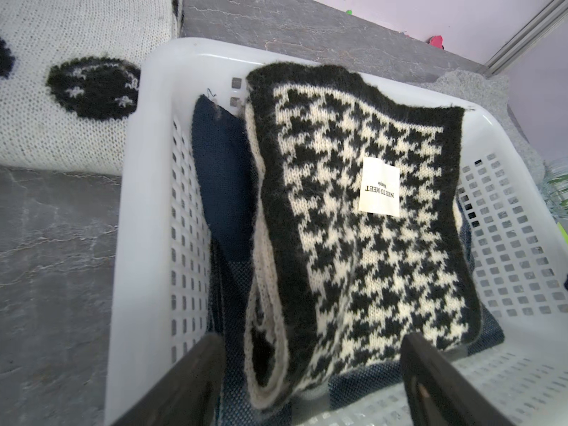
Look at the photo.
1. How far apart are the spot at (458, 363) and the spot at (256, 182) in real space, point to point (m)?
0.24 m
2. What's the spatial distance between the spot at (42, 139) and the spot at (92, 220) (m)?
0.06 m
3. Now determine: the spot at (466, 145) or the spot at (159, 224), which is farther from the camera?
the spot at (466, 145)
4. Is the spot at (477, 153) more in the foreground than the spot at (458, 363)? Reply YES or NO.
NO
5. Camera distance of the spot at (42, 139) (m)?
0.17 m
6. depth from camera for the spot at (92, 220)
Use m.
0.20 m
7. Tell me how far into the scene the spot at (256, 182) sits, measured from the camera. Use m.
0.17 m
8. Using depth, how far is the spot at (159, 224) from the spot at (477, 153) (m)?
0.33 m
